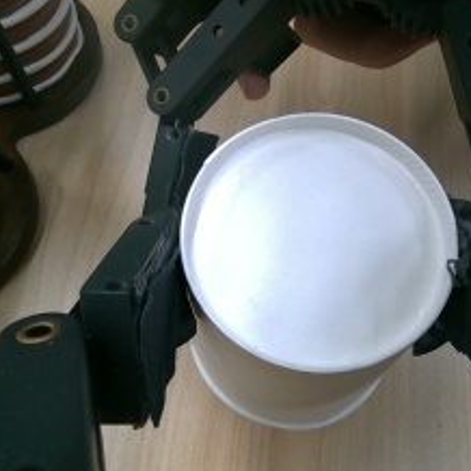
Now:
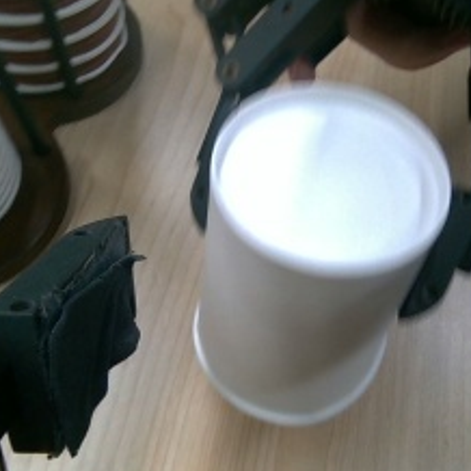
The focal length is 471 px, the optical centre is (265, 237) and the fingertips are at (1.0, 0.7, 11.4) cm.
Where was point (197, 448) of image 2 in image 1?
[189, 455]
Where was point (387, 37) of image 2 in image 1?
[348, 39]
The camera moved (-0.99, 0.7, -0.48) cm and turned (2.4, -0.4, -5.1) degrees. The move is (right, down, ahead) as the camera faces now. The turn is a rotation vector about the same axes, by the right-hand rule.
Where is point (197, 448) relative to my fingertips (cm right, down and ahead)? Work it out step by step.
In image 1: (189, 455)
Lens distortion: small
Corrected for the turn = (189, 455) rotated by (-2.4, 0.4, 5.1) degrees = (171, 471)
Shift in x = 171 − 197 = -26 px
Pixels from centre = 171 − 265 = -94 px
Depth = (focal length × move right − pixels from centre × move ahead) / shift = (471 × (-0.99) − (-94) × (-0.48)) / (-26) = (-466.29 − 45.12) / (-26) = -511.41 / (-26) = 19.7 cm
Right of the camera = (x − centre x) × depth / focal length = (197 − 265) × 19.7 / 471 = -2.8 cm
Down from the camera = (y − centre y) × depth / focal length = (448 − 237) × 19.7 / 471 = 8.8 cm
From the fingertips = (right, down, depth) − fingertips = (-2.8, 8.8, 19.7) − (1.0, 0.7, 11.4) = (-3.8, 8.1, 8.3) cm
Between the fingers? no
